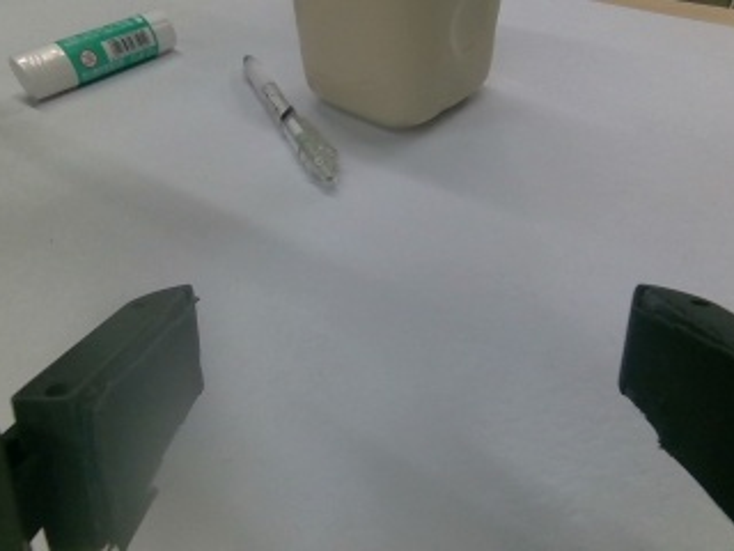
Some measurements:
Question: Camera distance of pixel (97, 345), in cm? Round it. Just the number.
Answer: 7

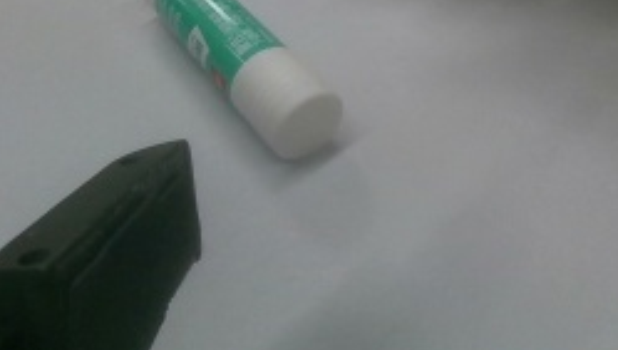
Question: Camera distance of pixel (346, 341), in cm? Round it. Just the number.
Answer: 14

